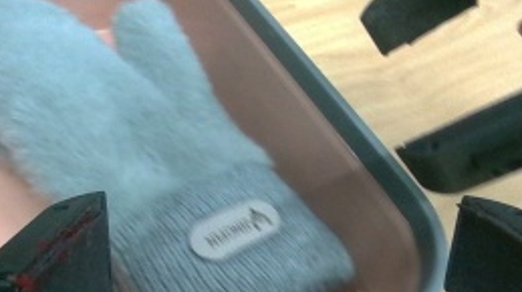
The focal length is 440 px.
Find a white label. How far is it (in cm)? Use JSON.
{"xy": [246, 222], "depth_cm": 16.3}
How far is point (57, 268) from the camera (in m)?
0.07
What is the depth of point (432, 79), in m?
0.34
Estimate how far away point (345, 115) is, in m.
0.18
